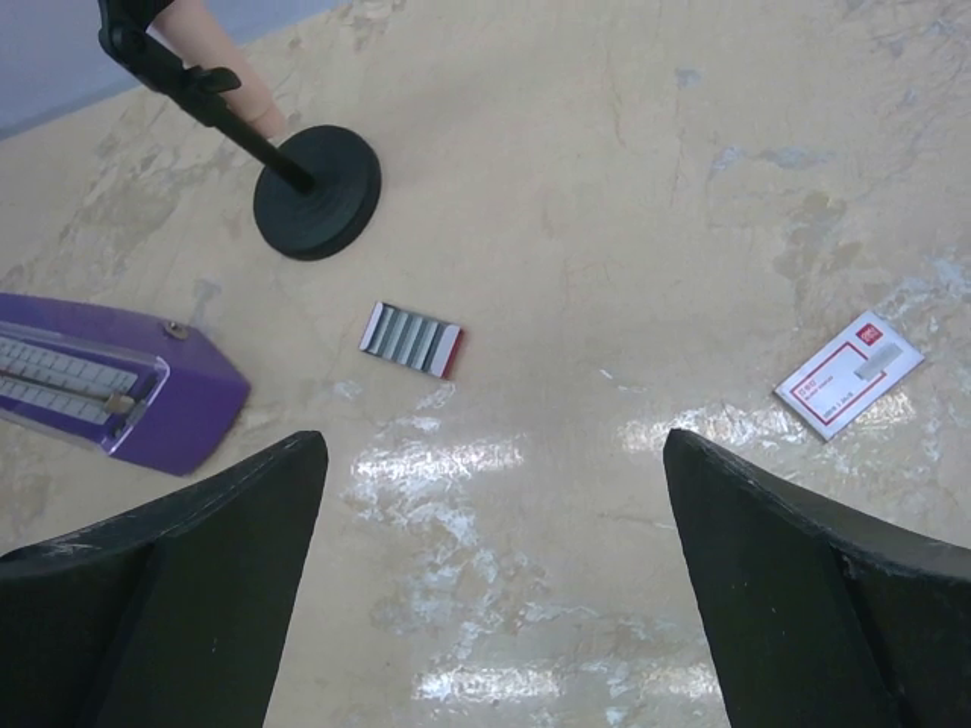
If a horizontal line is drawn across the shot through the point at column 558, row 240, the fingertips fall below it.
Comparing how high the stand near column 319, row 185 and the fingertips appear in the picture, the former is higher.
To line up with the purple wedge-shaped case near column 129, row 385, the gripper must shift left.
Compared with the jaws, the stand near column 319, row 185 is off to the left.
